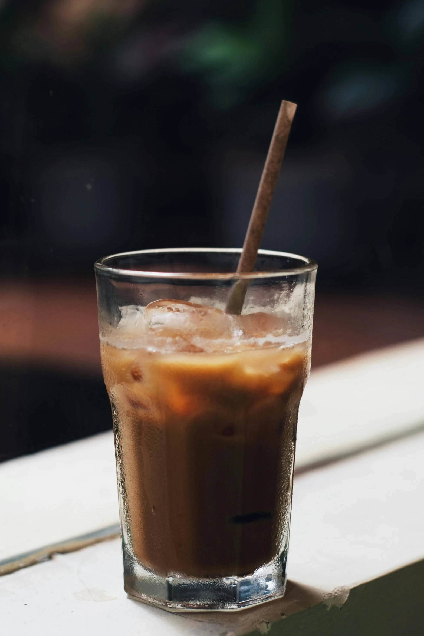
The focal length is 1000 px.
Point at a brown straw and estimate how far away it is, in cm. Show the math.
Location: (262, 205)
Edge pixels: (233, 312), (288, 102)
Span in the image = sqrt((288 - 233)^2 + (312 - 102)^2) = 217 px
Physical span ≈ 8.5 cm
Distance = focal length * physical span / span in the image = 1000 * 8.5 / 217 = 39.2 cm
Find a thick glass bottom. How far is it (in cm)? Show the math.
Location: (203, 587)
Edge pixels: (124, 586), (285, 587)
Span in the image = sqrt((285 - 124)^2 + (587 - 586)^2) = 161 px
Physical span ≈ 6.2 cm
Distance = focal length * physical span / span in the image = 1000 * 6.2 / 161 = 38.5 cm
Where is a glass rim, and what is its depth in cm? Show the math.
Location: (203, 276)
Edge pixels: (94, 264), (317, 266)
Span in the image = sqrt((317 - 94)^2 + (266 - 264)^2) = 223 px
Physical span ≈ 8.3 cm
Distance = focal length * physical span / span in the image = 1000 * 8.3 / 223 = 37.2 cm
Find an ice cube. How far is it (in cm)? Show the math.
Location: (187, 320)
Edge pixels: (144, 315), (233, 327)
Span in the image = sqrt((233 - 144)^2 + (327 - 315)^2) = 90 px
Physical span ≈ 3.3 cm
Distance = focal length * physical span / span in the image = 1000 * 3.3 / 90 = 36.7 cm
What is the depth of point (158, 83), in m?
0.497
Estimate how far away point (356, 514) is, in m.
0.476
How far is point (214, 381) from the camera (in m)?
0.365
